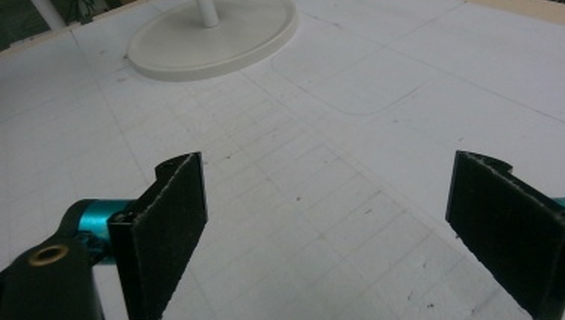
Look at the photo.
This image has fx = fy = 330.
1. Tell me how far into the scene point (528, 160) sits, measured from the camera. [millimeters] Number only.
197
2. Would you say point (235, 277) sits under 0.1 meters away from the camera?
no
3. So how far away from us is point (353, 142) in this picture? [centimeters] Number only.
23.5
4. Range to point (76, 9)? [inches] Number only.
80.3
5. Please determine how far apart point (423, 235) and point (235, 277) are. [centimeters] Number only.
10.6
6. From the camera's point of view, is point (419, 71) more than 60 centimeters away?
no
